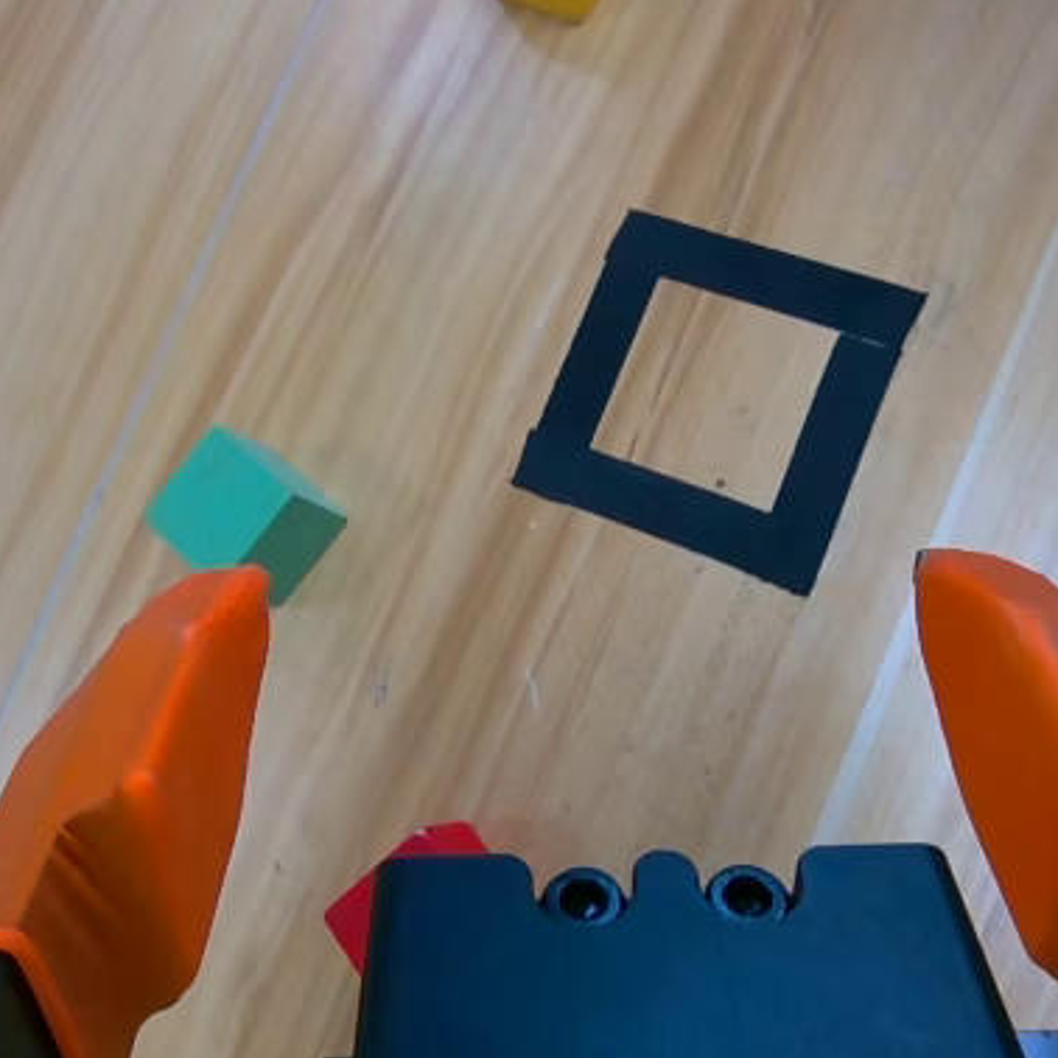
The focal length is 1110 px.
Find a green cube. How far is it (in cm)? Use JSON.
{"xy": [236, 508], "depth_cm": 35.0}
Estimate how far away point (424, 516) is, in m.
0.375
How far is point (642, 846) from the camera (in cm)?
33.3
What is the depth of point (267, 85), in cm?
42.9
